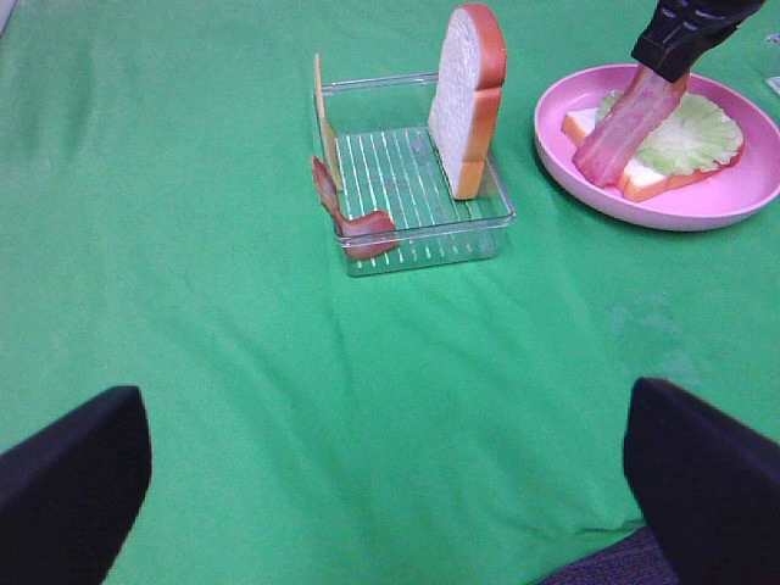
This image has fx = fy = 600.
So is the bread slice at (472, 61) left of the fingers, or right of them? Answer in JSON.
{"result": "right"}

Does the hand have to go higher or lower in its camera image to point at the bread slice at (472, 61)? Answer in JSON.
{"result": "up"}

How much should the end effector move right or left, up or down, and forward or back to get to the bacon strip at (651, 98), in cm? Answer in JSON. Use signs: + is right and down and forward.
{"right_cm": 21.0, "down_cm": -2.7, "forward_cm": 38.1}

